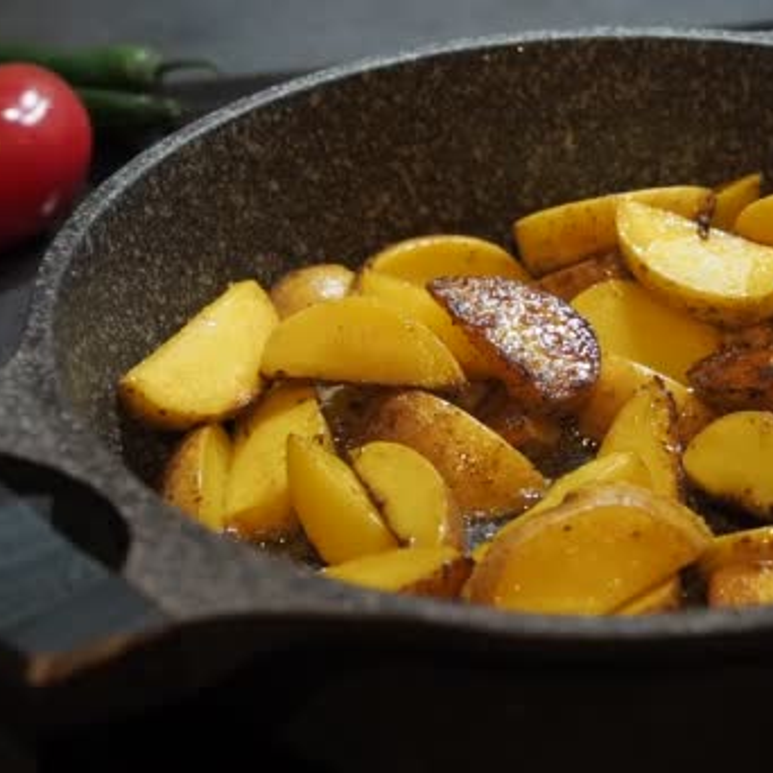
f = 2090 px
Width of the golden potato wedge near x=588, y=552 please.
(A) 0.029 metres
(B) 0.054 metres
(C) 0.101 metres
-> (A)
